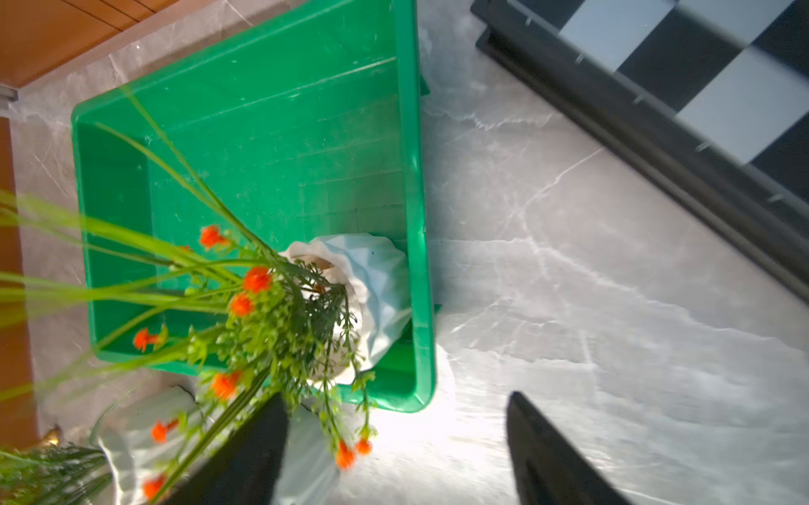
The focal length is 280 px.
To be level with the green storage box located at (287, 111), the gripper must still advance 9 in.
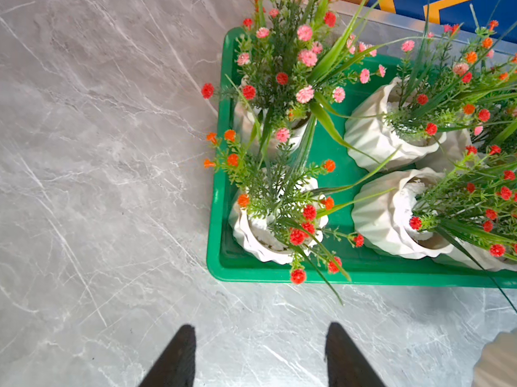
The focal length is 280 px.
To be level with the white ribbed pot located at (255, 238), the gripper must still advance 5 in.
